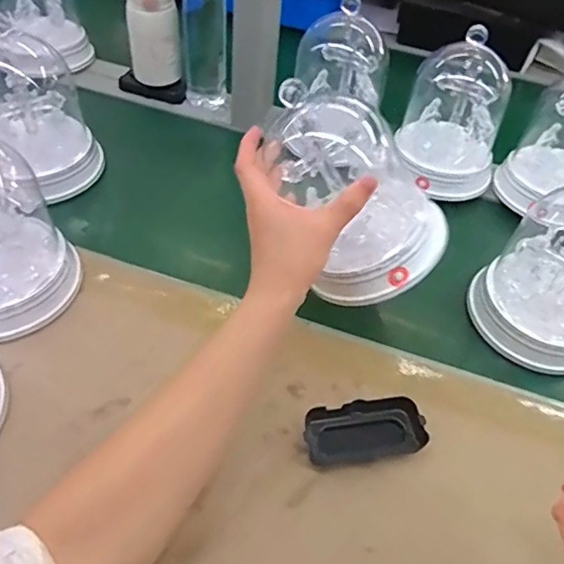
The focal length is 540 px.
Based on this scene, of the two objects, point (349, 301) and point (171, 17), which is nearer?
point (349, 301)

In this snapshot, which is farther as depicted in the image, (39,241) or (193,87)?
(193,87)

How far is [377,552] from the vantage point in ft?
1.501

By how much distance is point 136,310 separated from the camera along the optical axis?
590 millimetres

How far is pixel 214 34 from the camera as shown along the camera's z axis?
2.519 ft

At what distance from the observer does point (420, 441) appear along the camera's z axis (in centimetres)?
49.8

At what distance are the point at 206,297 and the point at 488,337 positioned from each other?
0.321 metres

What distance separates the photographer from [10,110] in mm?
624

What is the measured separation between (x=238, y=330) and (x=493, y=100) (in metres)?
0.504

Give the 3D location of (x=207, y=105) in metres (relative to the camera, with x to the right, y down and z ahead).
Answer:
(-0.119, -0.282, 0.851)

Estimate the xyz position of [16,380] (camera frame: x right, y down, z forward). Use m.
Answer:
(-0.252, 0.092, 0.529)

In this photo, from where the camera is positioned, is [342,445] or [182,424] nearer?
[182,424]

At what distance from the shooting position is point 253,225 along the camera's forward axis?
0.469 m

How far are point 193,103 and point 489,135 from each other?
453 mm

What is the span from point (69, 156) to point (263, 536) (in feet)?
1.672

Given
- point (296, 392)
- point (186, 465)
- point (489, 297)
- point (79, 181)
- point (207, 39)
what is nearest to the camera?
point (186, 465)

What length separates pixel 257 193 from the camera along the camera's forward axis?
47.0 cm

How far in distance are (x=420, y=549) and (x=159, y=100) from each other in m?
0.714

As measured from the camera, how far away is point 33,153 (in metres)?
0.670

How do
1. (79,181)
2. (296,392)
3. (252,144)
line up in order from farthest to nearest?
(79,181), (296,392), (252,144)

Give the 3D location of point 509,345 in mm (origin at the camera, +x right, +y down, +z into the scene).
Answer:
(250, 69, 593)

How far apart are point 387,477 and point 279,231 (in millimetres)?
239

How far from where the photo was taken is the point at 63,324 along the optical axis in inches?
22.40
